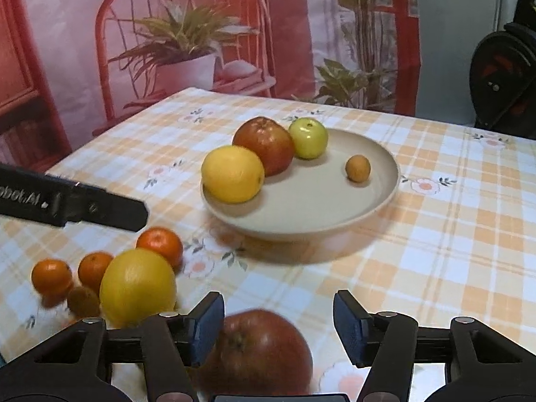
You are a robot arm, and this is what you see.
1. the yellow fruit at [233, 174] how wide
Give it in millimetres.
60 millimeters.
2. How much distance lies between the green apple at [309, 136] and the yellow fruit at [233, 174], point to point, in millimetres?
108 millimeters.
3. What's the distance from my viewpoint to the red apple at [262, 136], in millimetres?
351 millimeters.
